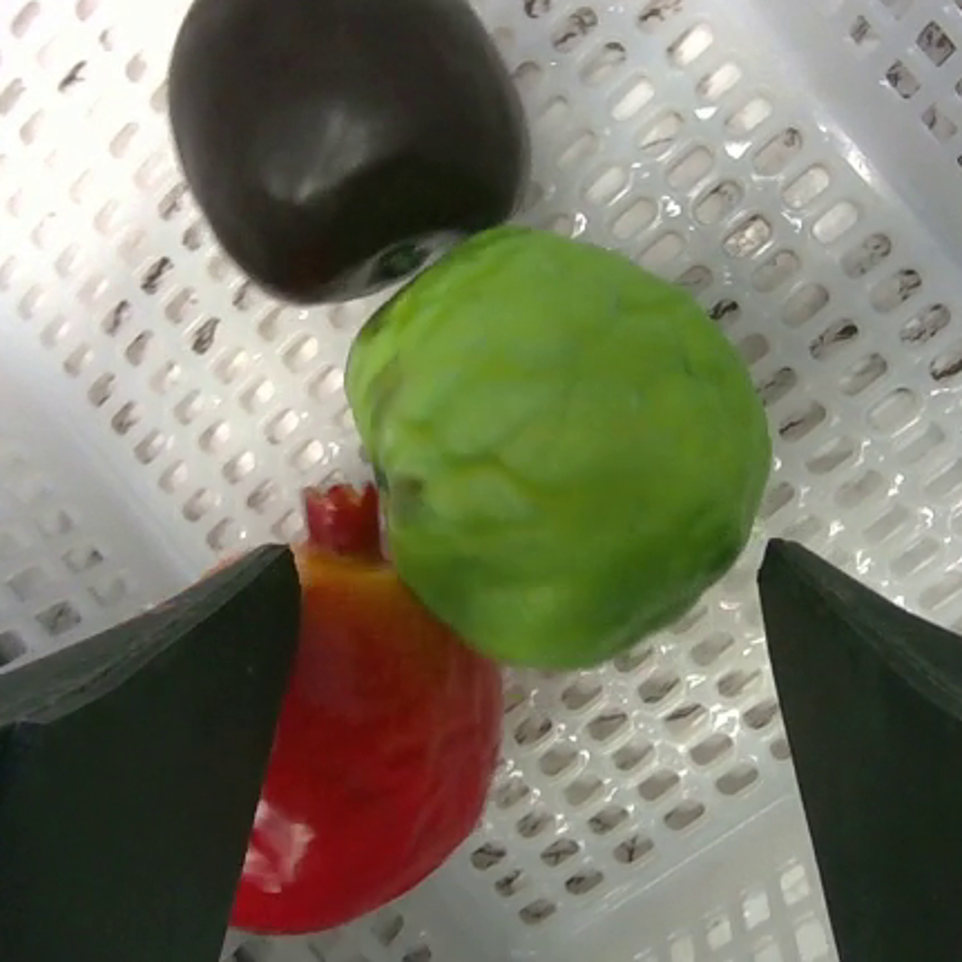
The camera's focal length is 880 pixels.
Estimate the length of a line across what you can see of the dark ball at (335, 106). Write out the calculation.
Actual size: about 5.7 cm
Endpoints: (190, 189), (480, 25)
Size in the image = sqrt((480 - 190)^2 + (189 - 25)^2) = 333 px
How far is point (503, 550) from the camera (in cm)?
12.7
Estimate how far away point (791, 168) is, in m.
0.180
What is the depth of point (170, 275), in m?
0.210
